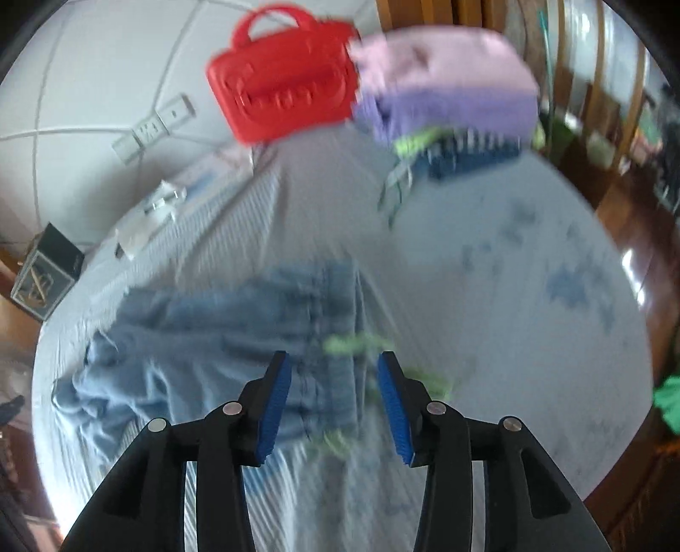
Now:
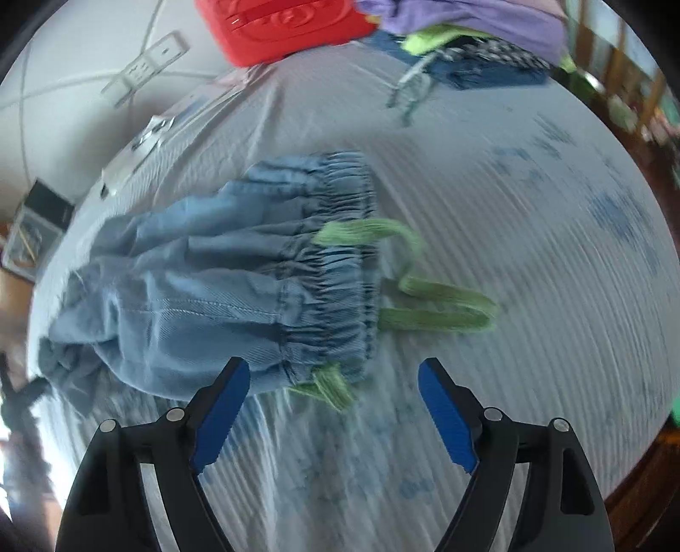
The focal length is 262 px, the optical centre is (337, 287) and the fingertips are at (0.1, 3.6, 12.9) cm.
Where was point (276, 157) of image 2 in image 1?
[287, 261]
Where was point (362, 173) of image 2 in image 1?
[355, 284]
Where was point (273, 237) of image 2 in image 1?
[292, 341]
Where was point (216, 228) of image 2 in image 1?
[244, 325]
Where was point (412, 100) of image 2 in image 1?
[396, 204]
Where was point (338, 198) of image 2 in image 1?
[337, 305]
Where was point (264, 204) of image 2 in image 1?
[282, 306]
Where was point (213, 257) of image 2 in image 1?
[246, 352]
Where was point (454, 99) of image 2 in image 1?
[433, 196]
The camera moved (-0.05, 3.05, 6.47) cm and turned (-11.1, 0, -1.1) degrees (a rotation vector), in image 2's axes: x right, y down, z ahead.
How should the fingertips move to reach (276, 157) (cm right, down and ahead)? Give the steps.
Same point in image 1: (287, 261)
Lens distortion: too large to triangulate
Depth by eye ≈ 22.3 cm
Right of the camera ≈ -5.8 cm
Down from the camera ≈ -12.4 cm
Offset = (right, down, depth) − fingertips = (-5.8, -12.4, 22.3) − (0.1, 3.6, 12.9) = (-5.9, -16.0, 9.4) cm
If I closed now, would that point be between the fingertips? no
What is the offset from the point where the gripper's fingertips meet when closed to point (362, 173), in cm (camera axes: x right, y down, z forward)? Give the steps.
Same point in image 1: (355, 284)
Lens distortion: too large to triangulate
Depth by eye ≈ 17.5 cm
Right of the camera ≈ 1.8 cm
Down from the camera ≈ -8.2 cm
Offset = (right, down, depth) − fingertips = (1.8, -8.2, 17.5) − (0.1, 3.6, 12.9) = (1.7, -11.8, 4.6) cm
If I closed now, would that point be between the fingertips? no
